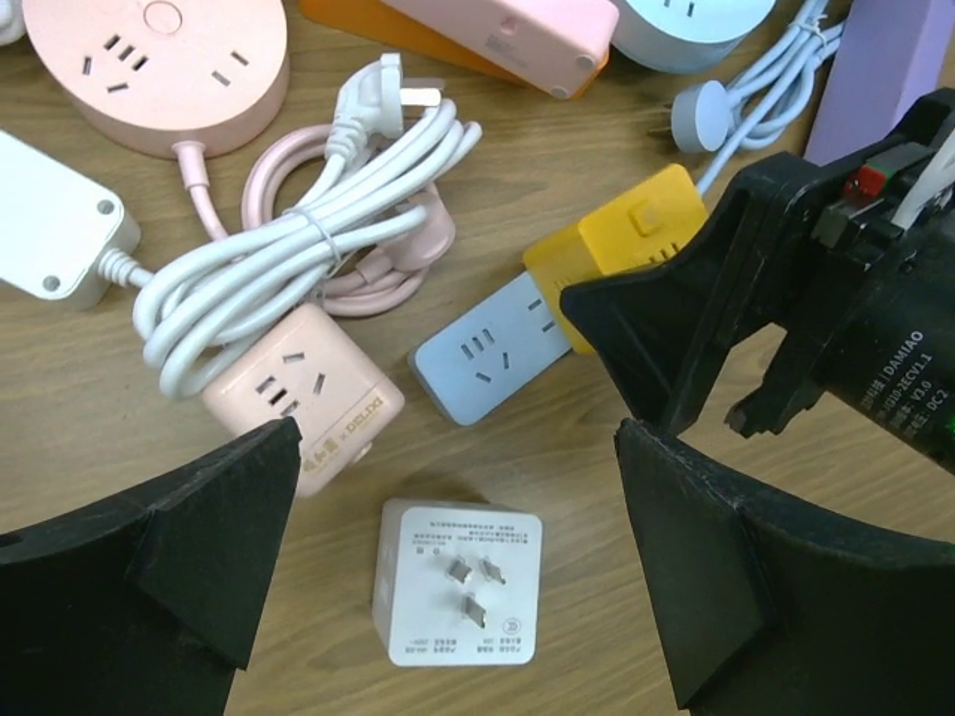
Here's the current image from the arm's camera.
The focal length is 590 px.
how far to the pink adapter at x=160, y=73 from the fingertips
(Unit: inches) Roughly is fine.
8
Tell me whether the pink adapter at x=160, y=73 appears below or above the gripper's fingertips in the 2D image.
above
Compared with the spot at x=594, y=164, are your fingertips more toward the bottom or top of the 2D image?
bottom
